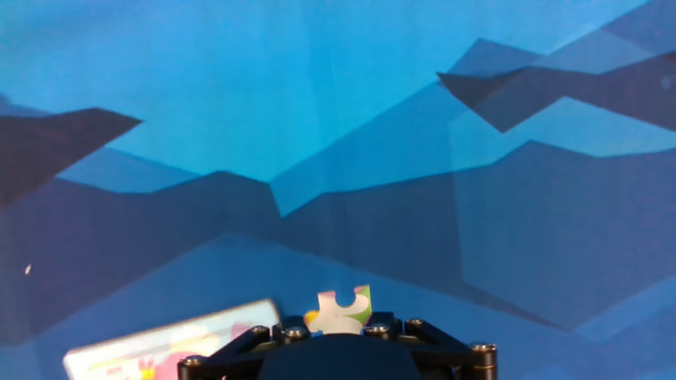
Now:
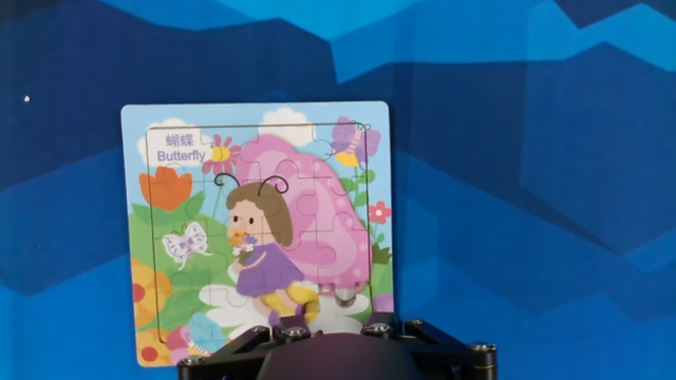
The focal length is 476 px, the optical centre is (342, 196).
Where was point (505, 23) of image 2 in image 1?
[427, 140]
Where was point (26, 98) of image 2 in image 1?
[27, 267]
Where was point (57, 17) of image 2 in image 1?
[36, 199]
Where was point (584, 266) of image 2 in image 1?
[534, 344]
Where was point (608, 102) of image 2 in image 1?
[540, 196]
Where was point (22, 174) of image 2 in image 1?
[38, 327]
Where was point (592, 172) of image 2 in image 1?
[531, 261]
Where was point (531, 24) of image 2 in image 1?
[453, 137]
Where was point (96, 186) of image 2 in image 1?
[97, 329]
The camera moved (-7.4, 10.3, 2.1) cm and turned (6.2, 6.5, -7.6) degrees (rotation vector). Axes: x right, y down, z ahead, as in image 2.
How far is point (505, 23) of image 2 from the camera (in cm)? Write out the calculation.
Match in image 1: (427, 140)
Lens distortion: small
Corrected for the turn = (427, 140) rotated by (-6.2, -6.5, 7.6) degrees = (375, 200)
Parallax in y = 200 - 23 = 177 px
Pixels from centre = 200 - 196 = 4 px
Depth = (focal length * move down - pixels from centre * move ahead) / parallax = (476 * 10.3 - 4 * 2.1) / 177 = (4902.8 - 8.4) / 177 = 4894.4 / 177 = 27.7 cm
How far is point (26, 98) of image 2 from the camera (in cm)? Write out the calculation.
Match in image 1: (27, 267)
Lens distortion: small
Corrected for the turn = (27, 267) rotated by (-6.2, -6.5, 7.6) degrees = (-76, 278)
Parallax in y = 278 - 98 = 180 px
Pixels from centre = 278 - 196 = 82 px
Depth = (focal length * move down - pixels from centre * move ahead) / parallax = (476 * 10.3 - 82 * 2.1) / 180 = (4902.8 - 172.2) / 180 = 4730.6 / 180 = 26.3 cm
